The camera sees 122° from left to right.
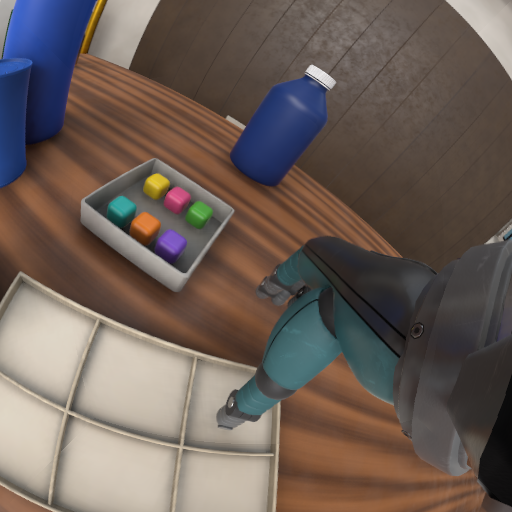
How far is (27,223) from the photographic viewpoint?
0.15 m

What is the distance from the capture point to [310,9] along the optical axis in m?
0.83

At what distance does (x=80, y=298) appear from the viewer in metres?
0.15

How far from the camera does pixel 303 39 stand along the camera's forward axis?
3.178 ft

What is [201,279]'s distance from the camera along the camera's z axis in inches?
8.81

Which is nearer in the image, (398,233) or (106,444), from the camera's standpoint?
(106,444)

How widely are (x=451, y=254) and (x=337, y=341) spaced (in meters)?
2.12

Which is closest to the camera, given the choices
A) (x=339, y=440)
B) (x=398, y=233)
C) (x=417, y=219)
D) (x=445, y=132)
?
(x=339, y=440)

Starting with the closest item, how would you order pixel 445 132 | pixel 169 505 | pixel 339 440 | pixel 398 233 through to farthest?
pixel 169 505 < pixel 339 440 < pixel 445 132 < pixel 398 233

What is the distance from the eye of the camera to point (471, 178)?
1122 mm

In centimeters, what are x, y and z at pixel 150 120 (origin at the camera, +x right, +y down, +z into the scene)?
(-19.2, -24.6, 35.8)

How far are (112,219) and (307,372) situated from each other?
201 millimetres

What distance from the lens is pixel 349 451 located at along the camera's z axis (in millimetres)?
177

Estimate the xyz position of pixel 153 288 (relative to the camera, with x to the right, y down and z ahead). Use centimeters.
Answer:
(-8.7, 2.8, 19.0)

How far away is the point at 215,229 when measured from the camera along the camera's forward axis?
272mm

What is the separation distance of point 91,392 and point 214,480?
9.9cm

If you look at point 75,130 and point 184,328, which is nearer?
point 184,328

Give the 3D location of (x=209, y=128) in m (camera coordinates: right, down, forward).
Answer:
(-0.100, -0.273, 0.457)

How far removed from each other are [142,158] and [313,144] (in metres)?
1.34

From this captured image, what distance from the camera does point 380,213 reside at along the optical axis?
1.52m

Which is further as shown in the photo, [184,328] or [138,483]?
[184,328]

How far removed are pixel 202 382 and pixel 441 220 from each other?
1901 millimetres

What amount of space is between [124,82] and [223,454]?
704mm
